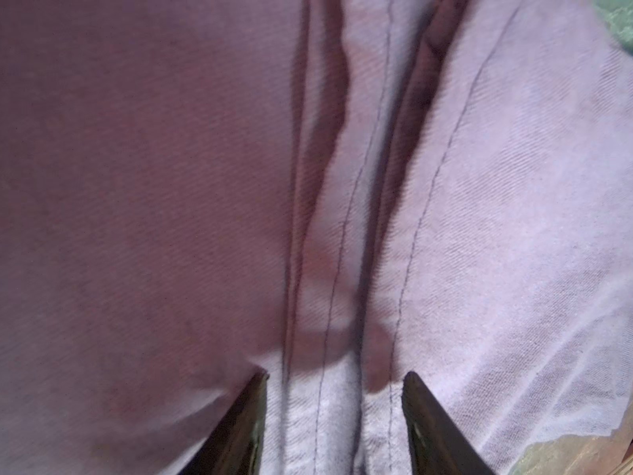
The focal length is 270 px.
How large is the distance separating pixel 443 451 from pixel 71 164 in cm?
10.5

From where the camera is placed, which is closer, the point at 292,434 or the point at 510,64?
the point at 510,64

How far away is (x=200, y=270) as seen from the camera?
7.9 centimetres

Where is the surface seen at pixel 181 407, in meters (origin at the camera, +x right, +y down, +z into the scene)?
(-0.043, 0.051, 0.089)

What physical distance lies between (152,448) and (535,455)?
1.023 ft

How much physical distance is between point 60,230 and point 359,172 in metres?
0.076

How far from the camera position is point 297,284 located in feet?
0.290

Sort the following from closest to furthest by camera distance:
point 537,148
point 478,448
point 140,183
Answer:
1. point 140,183
2. point 537,148
3. point 478,448

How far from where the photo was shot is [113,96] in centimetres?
6.3

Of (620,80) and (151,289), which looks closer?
(151,289)

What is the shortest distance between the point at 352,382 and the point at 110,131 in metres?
0.105

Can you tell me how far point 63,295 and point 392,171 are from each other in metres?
0.093

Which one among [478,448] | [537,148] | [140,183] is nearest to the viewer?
[140,183]

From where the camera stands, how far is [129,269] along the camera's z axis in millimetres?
73

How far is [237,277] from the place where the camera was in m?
0.083

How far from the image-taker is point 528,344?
0.132m

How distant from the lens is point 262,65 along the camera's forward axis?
0.070 metres

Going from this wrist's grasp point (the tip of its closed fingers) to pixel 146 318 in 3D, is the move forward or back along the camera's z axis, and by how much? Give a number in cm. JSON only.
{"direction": "back", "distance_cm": 1.7}

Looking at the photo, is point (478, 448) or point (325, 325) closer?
point (325, 325)

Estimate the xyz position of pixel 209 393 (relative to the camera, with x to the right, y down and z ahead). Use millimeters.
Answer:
(-35, 48, 91)

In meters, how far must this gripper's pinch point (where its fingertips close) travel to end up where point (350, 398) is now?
0.015

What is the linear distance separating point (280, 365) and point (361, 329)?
3.1 centimetres

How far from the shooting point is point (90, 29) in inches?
2.34

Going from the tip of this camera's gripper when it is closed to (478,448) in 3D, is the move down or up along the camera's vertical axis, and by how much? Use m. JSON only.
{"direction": "down", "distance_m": 0.055}

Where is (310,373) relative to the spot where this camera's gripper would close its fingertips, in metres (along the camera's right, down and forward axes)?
(-0.009, -0.004, 0.001)

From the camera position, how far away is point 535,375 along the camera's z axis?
14.4 cm

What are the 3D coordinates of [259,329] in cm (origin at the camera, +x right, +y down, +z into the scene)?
(-1.8, 2.8, 9.0)
